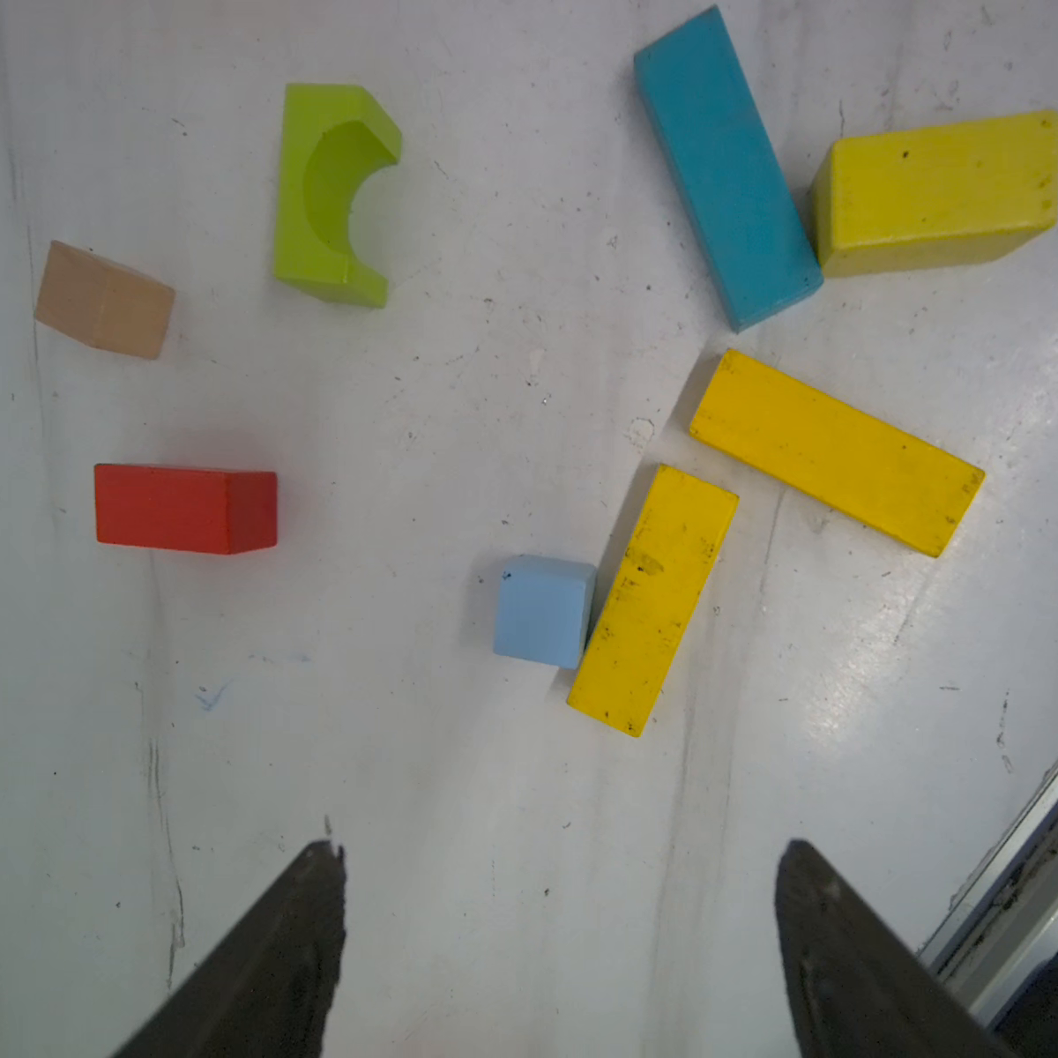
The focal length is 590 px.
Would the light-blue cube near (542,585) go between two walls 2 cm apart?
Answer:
no
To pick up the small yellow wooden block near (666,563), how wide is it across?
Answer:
2.9 cm
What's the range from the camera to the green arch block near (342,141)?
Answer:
20.5 cm
